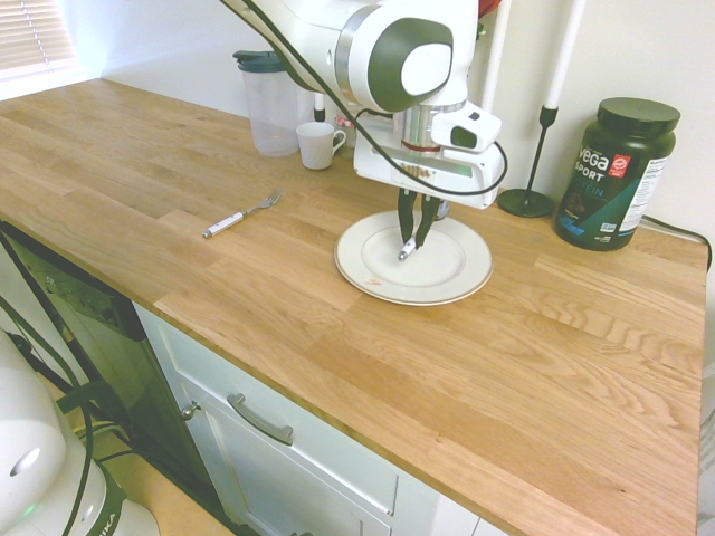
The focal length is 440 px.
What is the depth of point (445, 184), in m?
0.561
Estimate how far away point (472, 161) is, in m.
0.516
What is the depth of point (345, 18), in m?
0.421
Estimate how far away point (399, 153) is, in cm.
57.5
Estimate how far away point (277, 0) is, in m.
0.416
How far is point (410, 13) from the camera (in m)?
0.405
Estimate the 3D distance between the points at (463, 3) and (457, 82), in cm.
7.6
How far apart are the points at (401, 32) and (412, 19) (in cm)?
2.1
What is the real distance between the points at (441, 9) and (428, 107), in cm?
9.8
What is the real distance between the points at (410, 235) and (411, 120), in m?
0.185
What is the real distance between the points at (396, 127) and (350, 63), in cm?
13.4
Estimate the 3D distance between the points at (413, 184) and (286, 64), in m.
0.215
